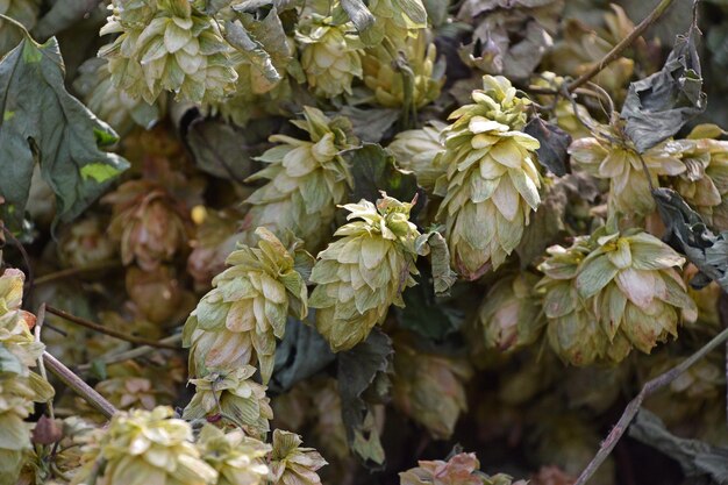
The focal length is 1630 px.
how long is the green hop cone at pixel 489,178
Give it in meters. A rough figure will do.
I make the green hop cone at pixel 489,178 about 0.05 meters.

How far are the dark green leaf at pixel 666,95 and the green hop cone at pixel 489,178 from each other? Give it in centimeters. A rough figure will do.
About 6 centimeters apart.

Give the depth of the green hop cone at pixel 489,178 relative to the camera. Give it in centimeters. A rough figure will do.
44 centimeters, roughly.

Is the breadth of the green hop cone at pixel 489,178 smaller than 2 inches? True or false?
True

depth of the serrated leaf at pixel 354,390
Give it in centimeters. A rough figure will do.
The serrated leaf at pixel 354,390 sits about 47 centimeters away.

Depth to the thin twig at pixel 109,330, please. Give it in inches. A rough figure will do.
About 19 inches.

